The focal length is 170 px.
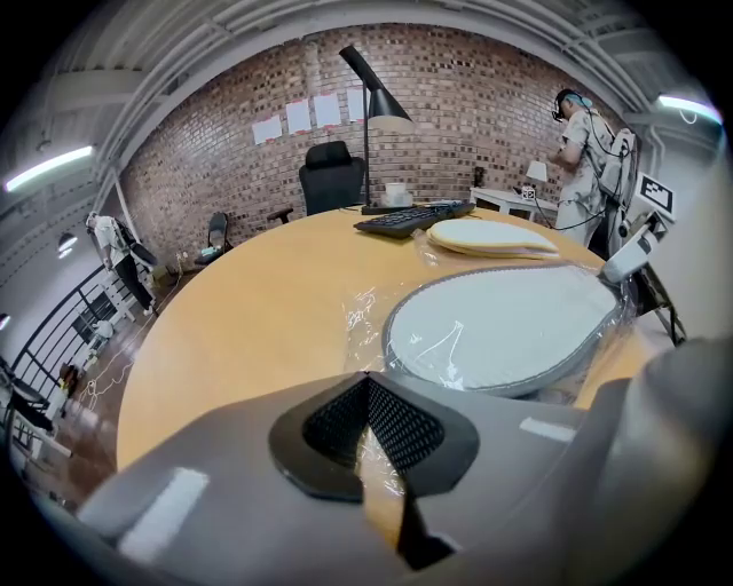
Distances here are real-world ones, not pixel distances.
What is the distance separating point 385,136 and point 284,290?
5.471 ft

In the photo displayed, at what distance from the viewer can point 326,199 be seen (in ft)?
3.96

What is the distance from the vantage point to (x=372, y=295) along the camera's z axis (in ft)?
0.62

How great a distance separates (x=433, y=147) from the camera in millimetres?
1202

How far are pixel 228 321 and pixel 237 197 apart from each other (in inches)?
84.23

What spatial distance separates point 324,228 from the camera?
43.9cm

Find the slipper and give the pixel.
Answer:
[504, 325]

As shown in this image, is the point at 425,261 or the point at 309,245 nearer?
the point at 425,261

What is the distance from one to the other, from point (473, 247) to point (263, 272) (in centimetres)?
33.4

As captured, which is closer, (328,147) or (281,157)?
(328,147)

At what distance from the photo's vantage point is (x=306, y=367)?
4.90 inches

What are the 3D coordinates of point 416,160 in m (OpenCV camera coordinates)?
(0.452, -1.160, 1.294)

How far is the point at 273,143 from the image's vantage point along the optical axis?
1.22m

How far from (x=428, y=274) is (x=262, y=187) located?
200.2 cm

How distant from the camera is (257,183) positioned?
1451mm

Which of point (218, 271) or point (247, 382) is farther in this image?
point (218, 271)

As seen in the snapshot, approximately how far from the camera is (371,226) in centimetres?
32.6

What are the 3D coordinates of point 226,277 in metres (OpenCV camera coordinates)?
(-0.261, -0.025, 0.273)
